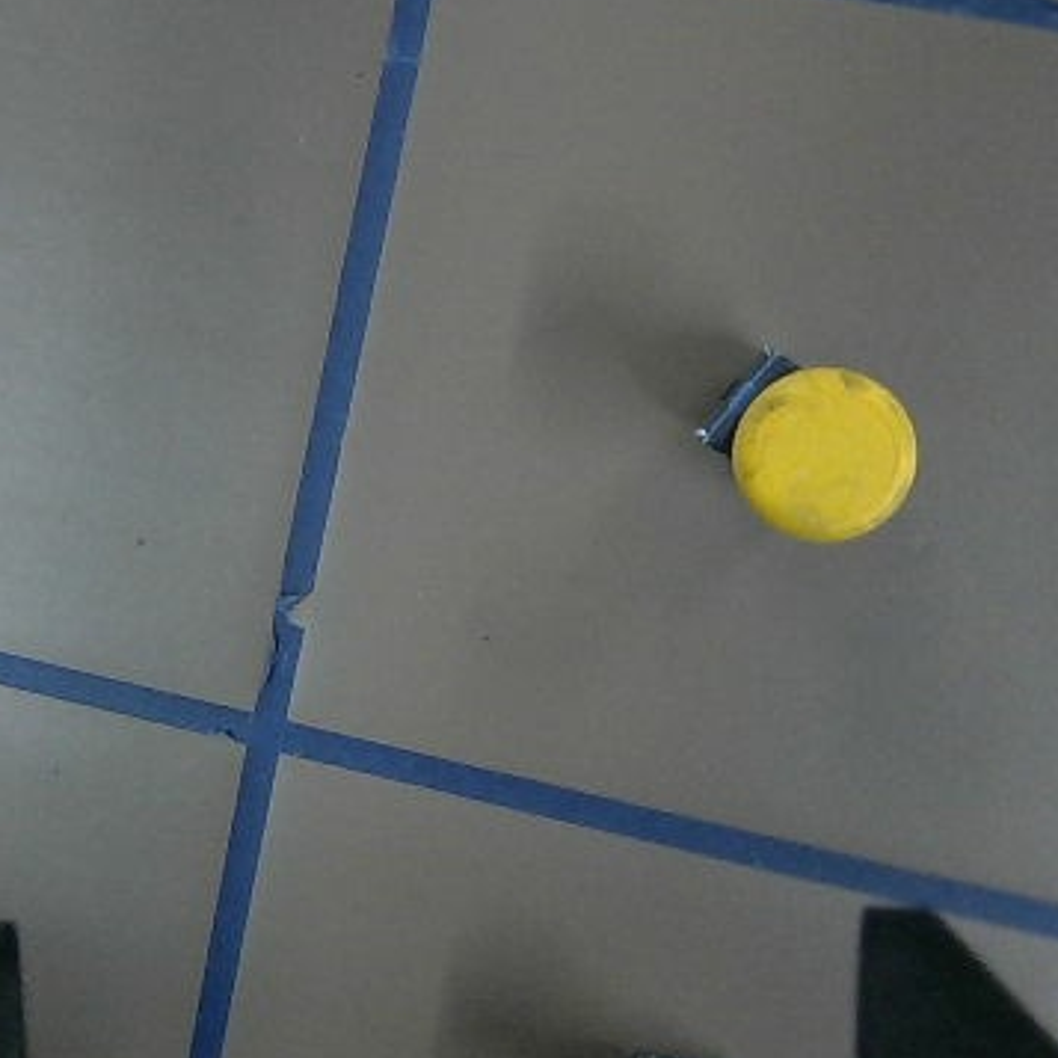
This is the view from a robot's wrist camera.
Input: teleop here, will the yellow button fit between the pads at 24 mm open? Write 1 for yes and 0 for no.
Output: 0
